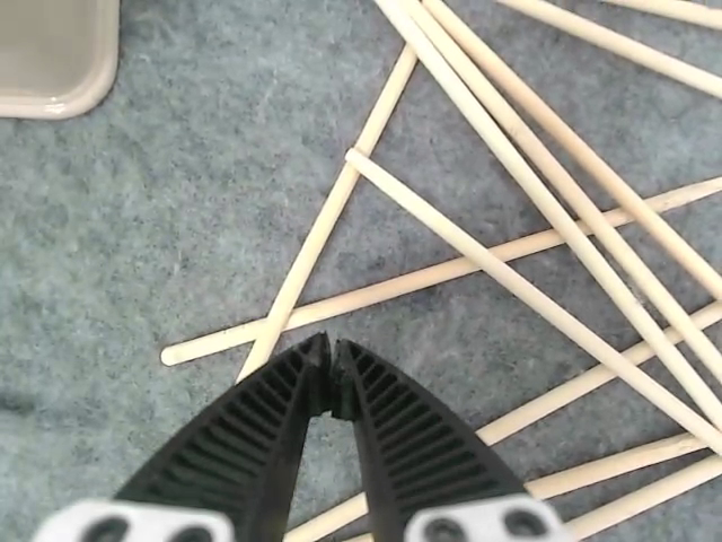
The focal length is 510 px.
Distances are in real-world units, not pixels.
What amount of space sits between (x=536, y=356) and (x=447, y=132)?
0.079 metres

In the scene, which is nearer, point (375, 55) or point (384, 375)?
point (384, 375)

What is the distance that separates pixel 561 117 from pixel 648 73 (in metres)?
0.035

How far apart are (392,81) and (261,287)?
0.263ft

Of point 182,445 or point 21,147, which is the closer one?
point 182,445

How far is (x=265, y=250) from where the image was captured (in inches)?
6.46

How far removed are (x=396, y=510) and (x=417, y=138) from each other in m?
0.122

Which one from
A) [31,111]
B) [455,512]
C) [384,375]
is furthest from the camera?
[31,111]

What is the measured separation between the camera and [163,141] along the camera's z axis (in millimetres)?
165

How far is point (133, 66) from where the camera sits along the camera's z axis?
0.547 feet

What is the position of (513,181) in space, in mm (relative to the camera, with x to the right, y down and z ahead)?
(52, -28, 170)

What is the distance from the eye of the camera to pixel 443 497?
0.082m

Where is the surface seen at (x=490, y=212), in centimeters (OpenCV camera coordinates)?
(4.4, -1.7, 16.9)

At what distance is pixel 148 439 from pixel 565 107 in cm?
17.2

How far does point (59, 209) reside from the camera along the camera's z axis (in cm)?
16.2

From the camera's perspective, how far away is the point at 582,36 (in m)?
0.175

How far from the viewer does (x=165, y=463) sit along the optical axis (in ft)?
0.284

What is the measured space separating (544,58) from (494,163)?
1.61 inches

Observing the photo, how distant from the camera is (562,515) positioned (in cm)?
16.1

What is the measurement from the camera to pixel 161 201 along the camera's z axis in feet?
0.537

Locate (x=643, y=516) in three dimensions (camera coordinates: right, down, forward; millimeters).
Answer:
(91, 79, 162)

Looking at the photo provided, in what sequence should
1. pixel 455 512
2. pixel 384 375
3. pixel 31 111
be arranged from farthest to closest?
pixel 31 111
pixel 384 375
pixel 455 512

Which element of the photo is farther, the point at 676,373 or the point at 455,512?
the point at 676,373
